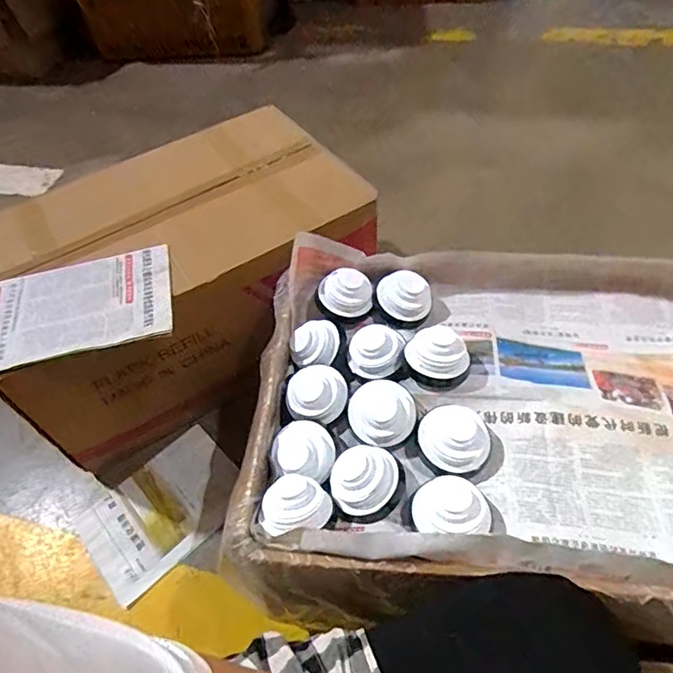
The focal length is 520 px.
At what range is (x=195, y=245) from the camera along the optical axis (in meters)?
0.947

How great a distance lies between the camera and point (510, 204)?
51.92 inches

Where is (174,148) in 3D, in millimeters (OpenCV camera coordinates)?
(-302, -351, 944)

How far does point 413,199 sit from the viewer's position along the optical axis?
4.136 ft

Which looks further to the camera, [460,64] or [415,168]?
[460,64]

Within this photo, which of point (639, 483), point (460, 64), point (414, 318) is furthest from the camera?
point (460, 64)

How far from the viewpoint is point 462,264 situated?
2.509 feet

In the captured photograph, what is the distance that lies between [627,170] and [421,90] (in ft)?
2.137

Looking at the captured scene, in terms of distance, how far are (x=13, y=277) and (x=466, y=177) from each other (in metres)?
1.032

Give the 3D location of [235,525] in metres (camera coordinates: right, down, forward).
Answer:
(-0.109, 0.203, 0.565)

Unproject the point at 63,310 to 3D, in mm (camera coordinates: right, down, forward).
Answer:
(-393, -37, 733)

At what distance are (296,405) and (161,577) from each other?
41.7 centimetres

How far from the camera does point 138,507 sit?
89.6 cm

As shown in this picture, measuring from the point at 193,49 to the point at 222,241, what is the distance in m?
1.087

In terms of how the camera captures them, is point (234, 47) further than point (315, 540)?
Yes

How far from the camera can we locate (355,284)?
744 millimetres

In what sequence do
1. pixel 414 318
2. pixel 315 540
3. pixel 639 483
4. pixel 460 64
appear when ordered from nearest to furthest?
pixel 315 540 < pixel 639 483 < pixel 414 318 < pixel 460 64

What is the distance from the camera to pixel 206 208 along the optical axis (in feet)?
2.912

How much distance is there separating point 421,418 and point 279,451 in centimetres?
18.0

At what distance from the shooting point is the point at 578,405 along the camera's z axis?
650mm

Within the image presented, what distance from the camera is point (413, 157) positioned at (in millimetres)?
1281

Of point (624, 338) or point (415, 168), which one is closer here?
point (624, 338)

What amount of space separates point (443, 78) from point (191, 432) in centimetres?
132.5
